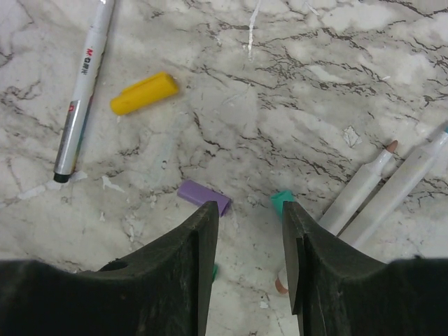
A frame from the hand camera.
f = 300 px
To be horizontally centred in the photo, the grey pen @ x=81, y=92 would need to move right.
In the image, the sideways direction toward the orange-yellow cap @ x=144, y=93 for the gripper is left.
